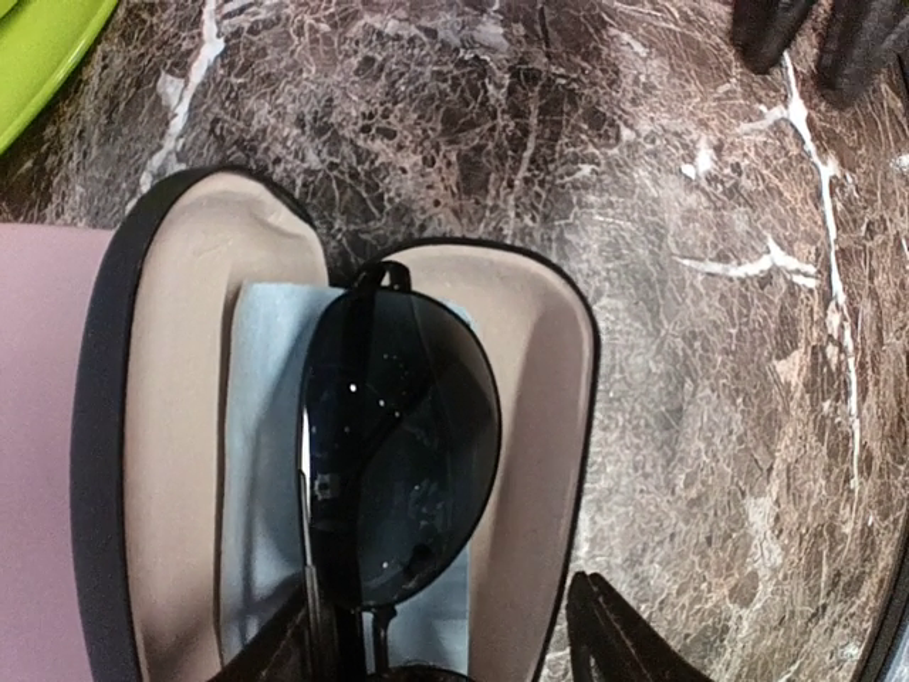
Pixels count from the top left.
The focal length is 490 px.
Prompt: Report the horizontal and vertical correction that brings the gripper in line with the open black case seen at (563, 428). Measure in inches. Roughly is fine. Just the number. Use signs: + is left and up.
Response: -1, +1

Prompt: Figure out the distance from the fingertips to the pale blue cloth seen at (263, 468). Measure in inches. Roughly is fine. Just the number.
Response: 2

